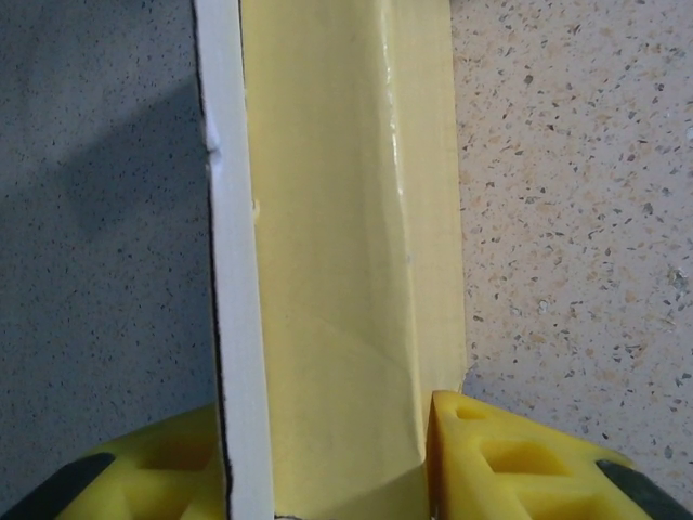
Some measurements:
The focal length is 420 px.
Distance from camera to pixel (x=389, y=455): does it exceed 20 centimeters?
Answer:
No.
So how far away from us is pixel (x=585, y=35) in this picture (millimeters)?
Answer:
The camera is 167 millimeters from pixel (x=585, y=35).
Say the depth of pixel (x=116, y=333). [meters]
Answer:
Approximately 0.299 meters.
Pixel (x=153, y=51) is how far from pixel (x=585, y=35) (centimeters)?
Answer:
25.9 centimeters or so.
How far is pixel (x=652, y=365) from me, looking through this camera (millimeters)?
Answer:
Its depth is about 157 millimeters.
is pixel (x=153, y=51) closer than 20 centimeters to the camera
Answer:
No.
